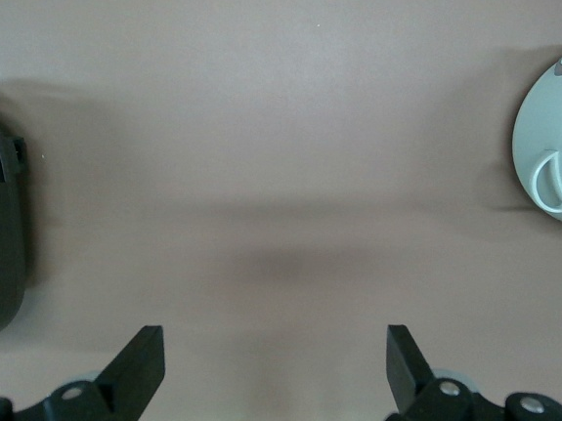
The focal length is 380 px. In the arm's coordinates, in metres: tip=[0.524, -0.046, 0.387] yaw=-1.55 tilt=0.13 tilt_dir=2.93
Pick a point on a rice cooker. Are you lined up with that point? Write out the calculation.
Rice cooker: at (561, 138)
Where the gripper would land: (301, 175)
Offset right in the picture ~ 0.290 m
Offset up in the picture ~ 0.059 m
Picture right, in the arm's axes = (cos(yaw), sin(yaw)) = (cos(-1.55), sin(-1.55)) = (0.021, -1.000)
Picture up, in the arm's axes = (-sin(yaw), cos(yaw)) = (1.000, 0.021)
Move = offset right * picture right + offset up * picture up = 0.290 * (0.021, -1.000) + 0.059 * (1.000, 0.021) = (0.065, -0.289) m
New position = tip + move = (0.524, -0.046) + (0.065, -0.289) = (0.589, -0.335) m
Length of the move = sqrt(0.065**2 + (-0.289)**2) = 0.296 m
Lined up (within 0.02 m)? 0.296 >= 0.02, so no
